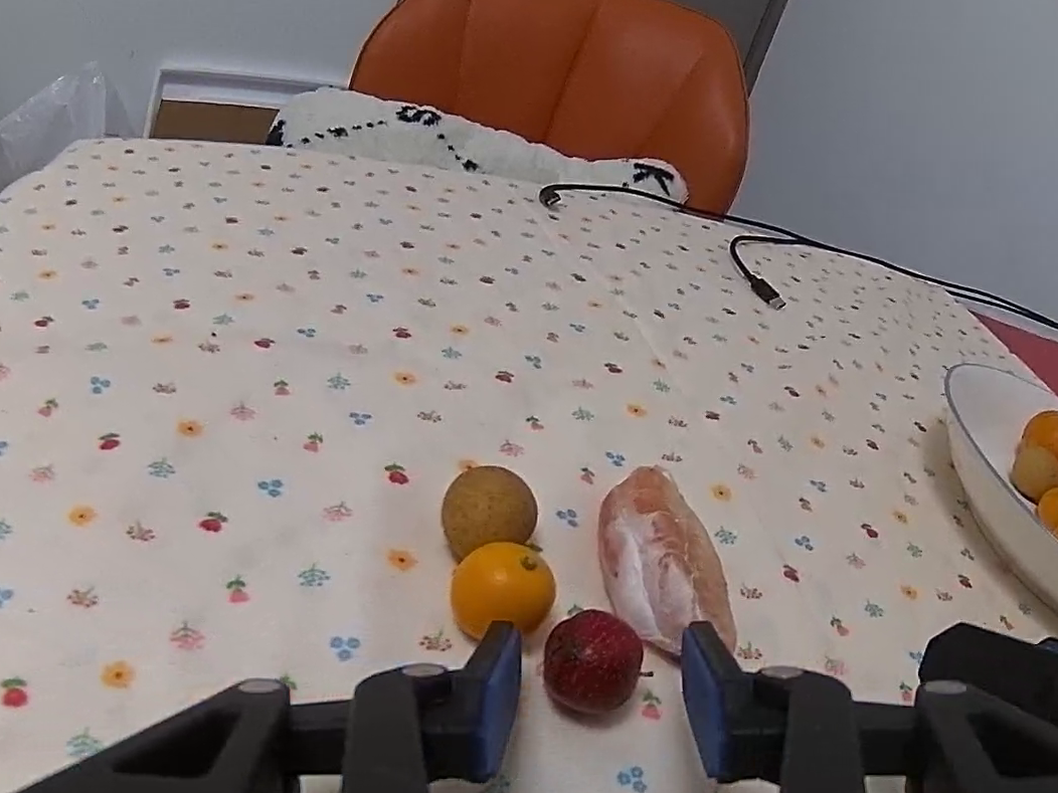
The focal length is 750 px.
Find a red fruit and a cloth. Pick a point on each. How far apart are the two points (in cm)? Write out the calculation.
Red fruit: pixel (593, 662), depth ≈ 16.3 cm
Cloth: pixel (109, 354), depth ≈ 21.1 cm
Difference in the image plane ≈ 18.4 cm
Depth difference = 21.1 - 16.3 = 4.8 cm
Total distance = √(difference in the image plane² + depth difference²) = √(18.4² + 4.8²) = 19.0 cm
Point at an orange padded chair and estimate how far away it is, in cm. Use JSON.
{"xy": [551, 63], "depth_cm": 83.3}
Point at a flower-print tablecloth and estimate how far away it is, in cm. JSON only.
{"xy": [209, 354], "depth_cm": 23.0}
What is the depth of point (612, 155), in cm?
86.2
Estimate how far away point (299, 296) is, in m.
0.28
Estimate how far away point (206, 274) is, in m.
0.27
